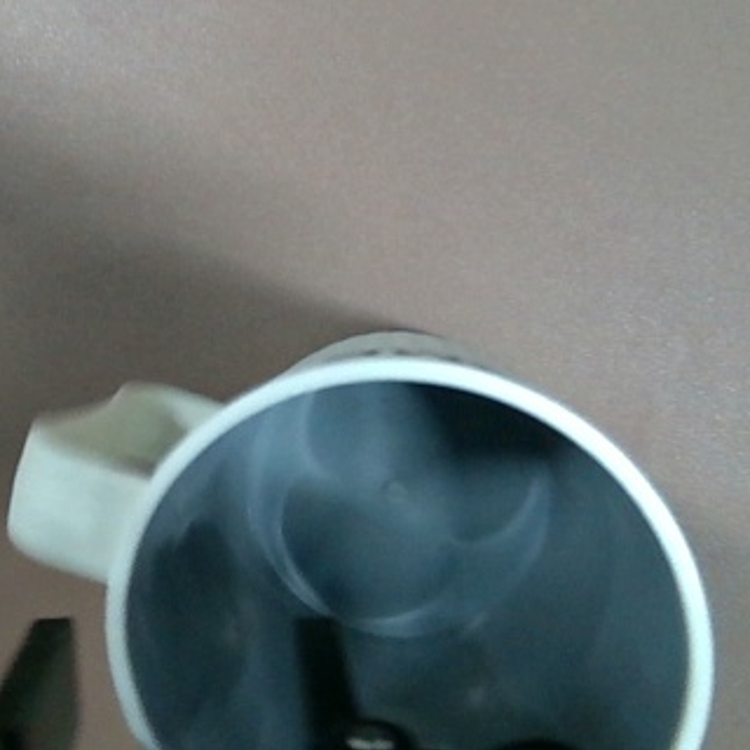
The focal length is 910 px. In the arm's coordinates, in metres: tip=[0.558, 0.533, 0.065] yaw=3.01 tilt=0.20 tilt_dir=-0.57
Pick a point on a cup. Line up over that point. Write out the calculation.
Cup: at (392, 491)
Where the gripper would land: (185, 661)
Offset right in the image: about 0.037 m
Offset up in the image: about 0.021 m
Image right, in the arm's axes = (cos(yaw), sin(yaw)) = (cos(3.01), sin(3.01)) = (-0.991, 0.131)
Image up, in the arm's axes = (-sin(yaw), cos(yaw)) = (-0.131, -0.991)
Move = offset right * image right + offset up * image up = 0.037 * (-0.991, 0.131) + 0.021 * (-0.131, -0.991) = (-0.039, -0.016) m
Goal = tip + move = (0.558, 0.533) + (-0.039, -0.016) = (0.519, 0.517) m
Length of the move = sqrt((-0.039)^2 + (-0.016)^2) = 0.042 m
Lined up already (within 0.02 m)? 0.042 >= 0.02, so no
